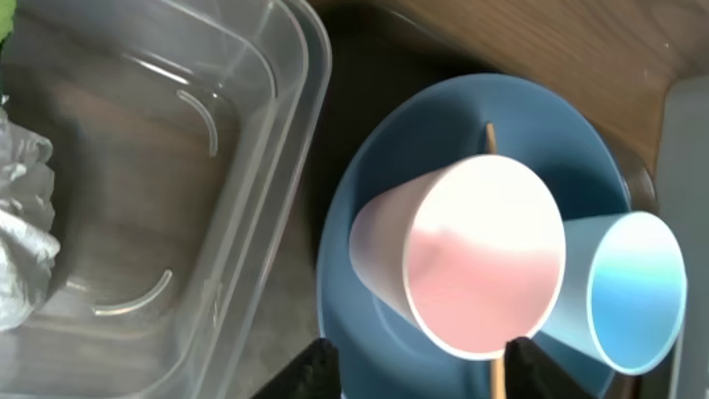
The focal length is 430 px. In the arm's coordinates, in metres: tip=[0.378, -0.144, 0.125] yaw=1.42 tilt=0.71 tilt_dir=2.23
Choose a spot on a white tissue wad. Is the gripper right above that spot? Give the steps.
White tissue wad: at (27, 248)
Going straight down, the gripper lands at: (277, 284)
Error right in the picture ≈ -0.086 m
Error up in the picture ≈ 0.020 m
Picture right, in the arm's axes = (cos(yaw), sin(yaw)) = (cos(1.42), sin(1.42)) = (0.150, 0.989)
Picture up, in the arm's axes = (-sin(yaw), cos(yaw)) = (-0.989, 0.150)
Move = error right × picture right + error up × picture up = -0.086 × (0.150, 0.989) + 0.020 × (-0.989, 0.150) = (-0.033, -0.082) m
Goal = tip + move = (0.378, -0.144) + (-0.033, -0.082) = (0.345, -0.226) m
Distance to move = √((-0.033)² + (-0.082)²) = 0.088 m
Lined up (within 0.02 m)? 0.088 ≥ 0.02, so no
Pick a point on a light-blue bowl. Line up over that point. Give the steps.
Light-blue bowl: at (413, 390)
Going straight down, the gripper lands at: (277, 284)
Error right in the picture ≈ 0.071 m
Error up in the picture ≈ -0.061 m
Picture right, in the arm's axes = (cos(yaw), sin(yaw)) = (cos(1.42), sin(1.42)) = (0.150, 0.989)
Picture up, in the arm's axes = (-sin(yaw), cos(yaw)) = (-0.989, 0.150)
Move = error right × picture right + error up × picture up = 0.071 × (0.150, 0.989) + (-0.061) × (-0.989, 0.150) = (0.071, 0.061) m
Goal = tip + move = (0.378, -0.144) + (0.071, 0.061) = (0.449, -0.083) m
Distance to move = √(0.071² + 0.061²) = 0.094 m
Lined up before the move (within 0.02 m)? 0.094 ≥ 0.02, so no
